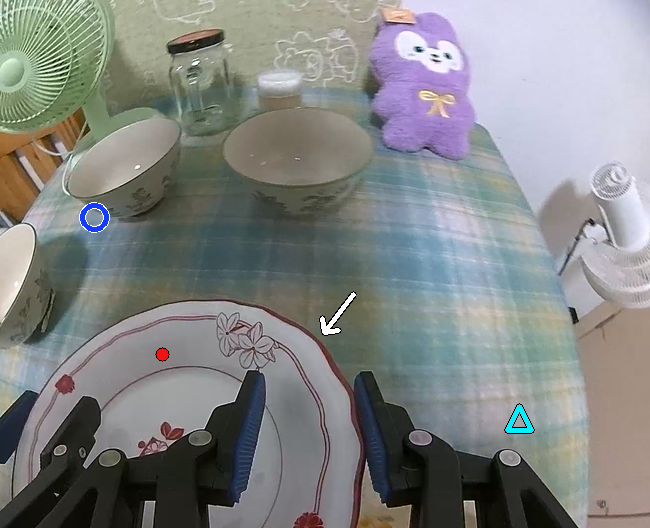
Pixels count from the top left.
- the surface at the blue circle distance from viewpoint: 28 centimeters
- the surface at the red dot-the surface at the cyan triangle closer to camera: the surface at the red dot
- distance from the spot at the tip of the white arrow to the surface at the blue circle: 29 centimeters
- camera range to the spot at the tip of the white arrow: 22 centimeters
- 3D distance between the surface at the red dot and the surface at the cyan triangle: 26 centimeters
